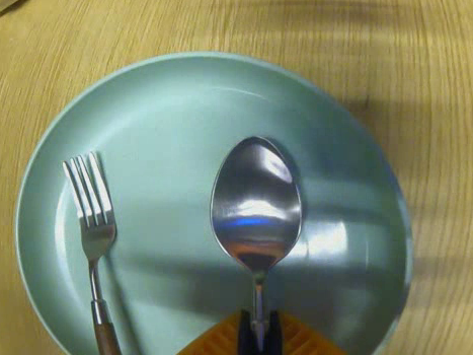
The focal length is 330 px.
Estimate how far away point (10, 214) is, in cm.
20.6
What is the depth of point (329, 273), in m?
0.154
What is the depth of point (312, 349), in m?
0.107
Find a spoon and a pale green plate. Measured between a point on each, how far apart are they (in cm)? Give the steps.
Spoon: at (254, 192), depth ≈ 15.4 cm
Pale green plate: at (164, 116), depth ≈ 17.3 cm
Difference across the image ≈ 6.8 cm
Depth difference = 17.3 - 15.4 = 1.9 cm
Distance = √(difference across the image² + depth difference²) = √(6.8² + 1.9²) = 7.1 cm
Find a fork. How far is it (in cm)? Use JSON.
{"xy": [83, 171], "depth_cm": 17.6}
